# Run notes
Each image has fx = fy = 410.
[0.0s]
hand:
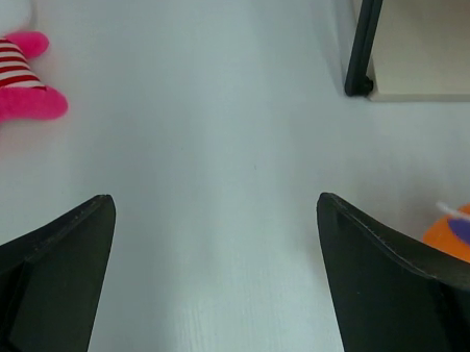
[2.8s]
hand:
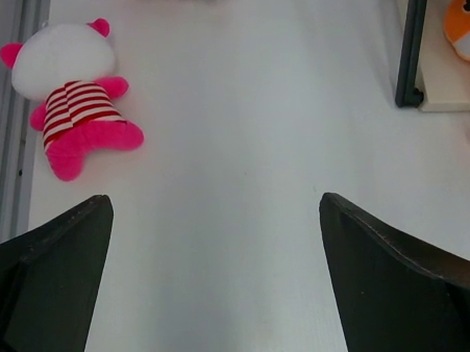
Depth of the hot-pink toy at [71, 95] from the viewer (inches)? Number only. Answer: 18.1
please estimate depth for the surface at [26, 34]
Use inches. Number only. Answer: 23.7
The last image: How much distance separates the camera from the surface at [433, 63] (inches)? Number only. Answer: 20.7
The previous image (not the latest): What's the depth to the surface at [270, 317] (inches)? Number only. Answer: 17.2
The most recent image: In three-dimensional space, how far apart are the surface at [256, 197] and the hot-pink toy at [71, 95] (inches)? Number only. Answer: 9.8
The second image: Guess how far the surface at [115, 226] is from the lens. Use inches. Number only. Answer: 18.9
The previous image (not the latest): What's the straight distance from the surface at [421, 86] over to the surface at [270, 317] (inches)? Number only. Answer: 12.8
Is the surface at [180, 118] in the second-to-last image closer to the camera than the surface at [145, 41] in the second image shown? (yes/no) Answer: Yes.
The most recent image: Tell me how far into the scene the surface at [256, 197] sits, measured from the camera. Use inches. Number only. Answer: 19.4
